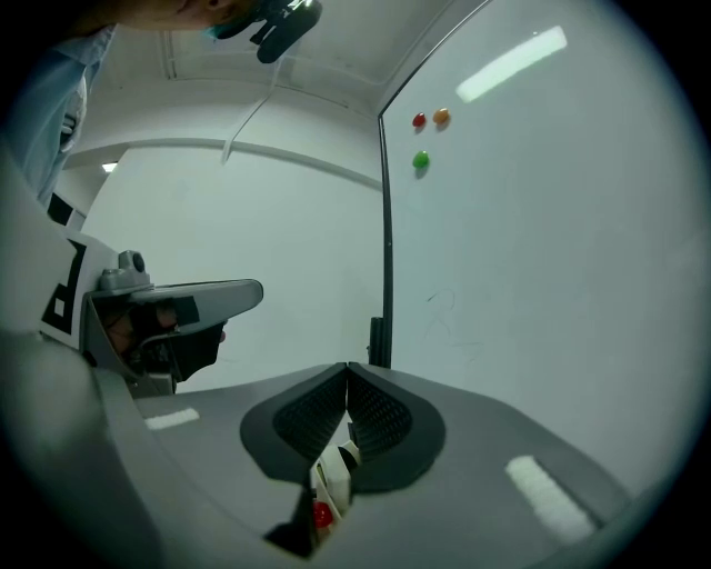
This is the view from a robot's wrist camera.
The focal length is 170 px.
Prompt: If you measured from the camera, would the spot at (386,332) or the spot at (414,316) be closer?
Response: The spot at (414,316)

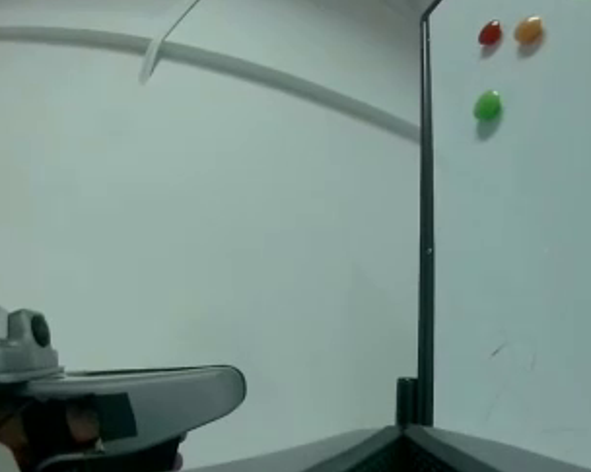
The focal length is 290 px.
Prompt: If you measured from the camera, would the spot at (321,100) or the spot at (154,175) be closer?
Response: The spot at (154,175)

